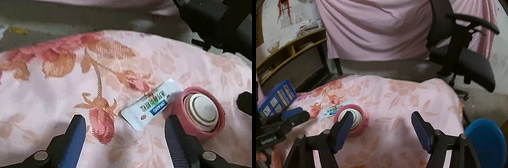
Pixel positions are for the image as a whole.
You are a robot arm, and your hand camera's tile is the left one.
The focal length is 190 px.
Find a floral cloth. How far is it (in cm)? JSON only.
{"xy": [48, 109], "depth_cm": 13.7}
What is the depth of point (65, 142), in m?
0.09
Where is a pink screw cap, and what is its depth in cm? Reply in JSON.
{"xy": [199, 114], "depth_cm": 16.6}
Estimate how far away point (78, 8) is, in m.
0.96
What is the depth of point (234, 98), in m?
0.22
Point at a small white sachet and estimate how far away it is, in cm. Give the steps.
Location: (147, 108)
Endpoints: (145, 95), (160, 112)
Size in pixels = √((160 − 145)² + (112 − 95)²) = 23 px
Physical size ≈ 2.2 cm
Depth = focal length × physical size ÷ size in pixels = 190 × 2.2 ÷ 23 = 18.2 cm
